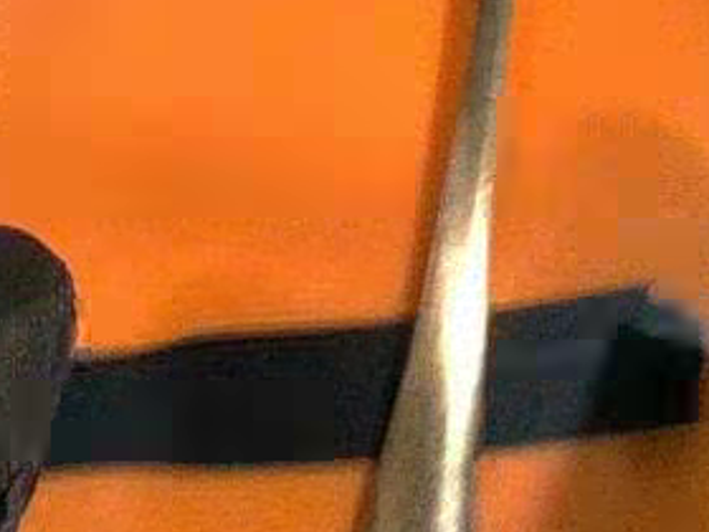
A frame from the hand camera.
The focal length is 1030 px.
> Give me the depth of the spot at pixel x=49, y=84. (Unit: centimetres) Round it. Just the number.
13
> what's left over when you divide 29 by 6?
5
> Please tell me the depth of the spot at pixel x=396, y=373 as seen from the camera. (Unit: centimetres) Round it. Just the number.
12
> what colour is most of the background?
most of the background is bright orange.
> How far off is the spot at pixel x=601, y=122 from whoever took this picture in centimetres? Round it. Just the number.
13
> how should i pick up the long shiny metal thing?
grip it firmly across its narrow sides
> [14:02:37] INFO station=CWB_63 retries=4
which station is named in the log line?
CWB_63
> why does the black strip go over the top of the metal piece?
it doesn't, the metal piece is on top
> How far is the spot near x=469, y=165 from me, looking through this camera in centimetres? Round it. Just the number.
12
